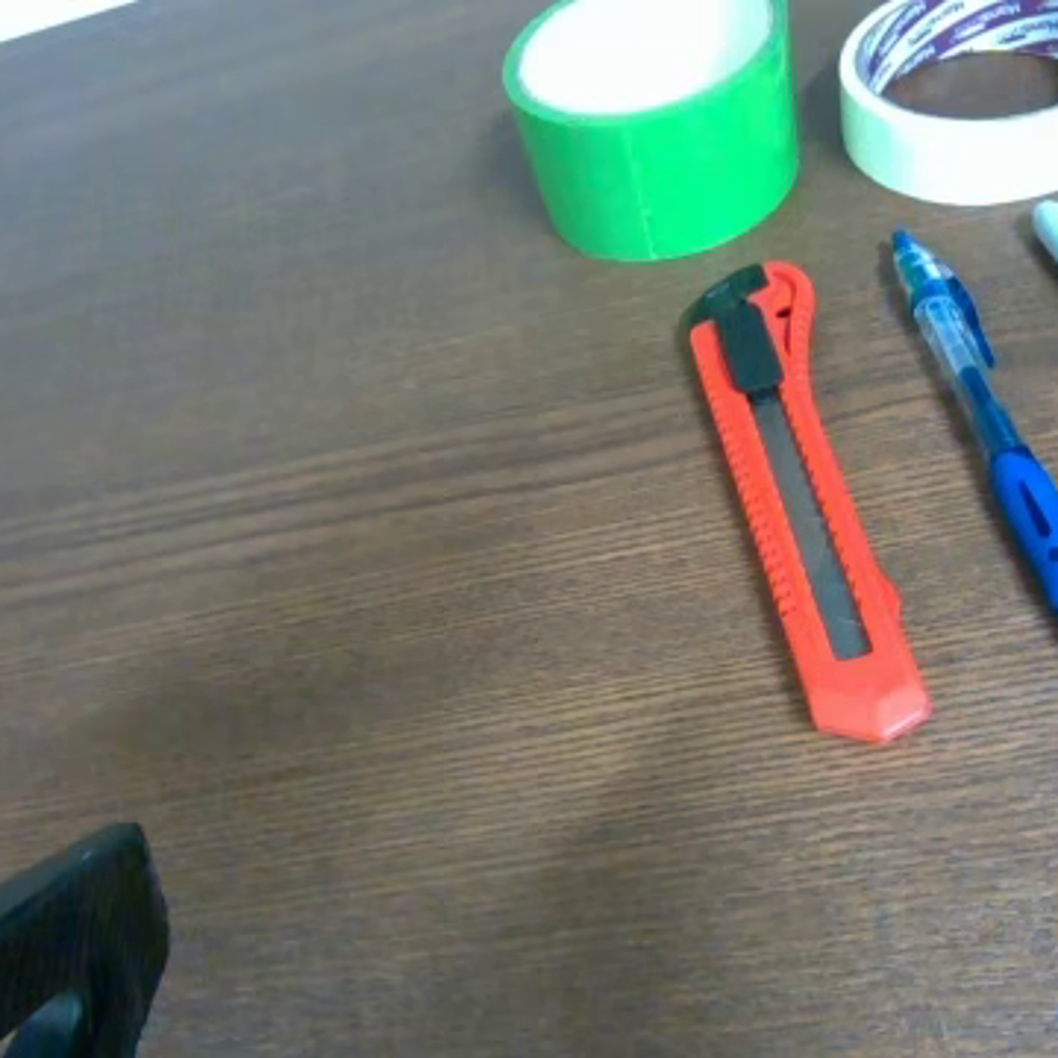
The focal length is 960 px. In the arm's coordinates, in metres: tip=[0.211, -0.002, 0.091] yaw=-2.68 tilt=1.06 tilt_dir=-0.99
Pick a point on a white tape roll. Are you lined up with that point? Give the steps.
White tape roll: at (947, 160)
Going straight down, the gripper lands at: (741, 1031)
Offset right in the image ≈ 0.078 m
Offset up in the image ≈ 0.228 m
Image right, in the arm's axes = (cos(yaw), sin(yaw)) = (cos(-2.68), sin(-2.68)) = (-0.895, -0.445)
Image up, in the arm's axes = (-sin(yaw), cos(yaw)) = (0.445, -0.895)
Move = offset right * image right + offset up * image up = 0.078 * (-0.895, -0.445) + 0.228 * (0.445, -0.895) = (0.032, -0.239) m
Goal = tip + move = (0.211, -0.002) + (0.032, -0.239) = (0.243, -0.241) m
Length of the move = sqrt(0.032^2 + (-0.239)^2) = 0.241 m
Lined up (within 0.02 m)? 0.241 >= 0.02, so no
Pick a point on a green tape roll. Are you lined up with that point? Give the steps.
Green tape roll: at (674, 142)
Going straight down, the gripper lands at: (741, 1031)
Offset right in the image ≈ 0.000 m
Offset up in the image ≈ 0.222 m
Image right, in the arm's axes = (cos(yaw), sin(yaw)) = (cos(-2.68), sin(-2.68)) = (-0.895, -0.445)
Image up, in the arm's axes = (-sin(yaw), cos(yaw)) = (0.445, -0.895)
Move = offset right * image right + offset up * image up = 0.000 * (-0.895, -0.445) + 0.222 * (0.445, -0.895) = (0.099, -0.199) m
Goal = tip + move = (0.211, -0.002) + (0.099, -0.199) = (0.310, -0.201) m
Length of the move = sqrt(0.099^2 + (-0.199)^2) = 0.222 m
Lined up (within 0.02 m)? 0.222 >= 0.02, so no
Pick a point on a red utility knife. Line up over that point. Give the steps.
Red utility knife: at (753, 318)
Going straight down, the gripper lands at: (741, 1031)
Offset right in the image ≈ 0.016 m
Offset up in the image ≈ 0.176 m
Image right, in the arm's axes = (cos(yaw), sin(yaw)) = (cos(-2.68), sin(-2.68)) = (-0.895, -0.445)
Image up, in the arm's axes = (-sin(yaw), cos(yaw)) = (0.445, -0.895)
Move = offset right * image right + offset up * image up = 0.016 * (-0.895, -0.445) + 0.176 * (0.445, -0.895) = (0.064, -0.165) m
Goal = tip + move = (0.211, -0.002) + (0.064, -0.165) = (0.275, -0.167) m
Length of the move = sqrt(0.064^2 + (-0.165)^2) = 0.177 m
Lined up before moving (within 0.02 m)? 0.177 >= 0.02, so no
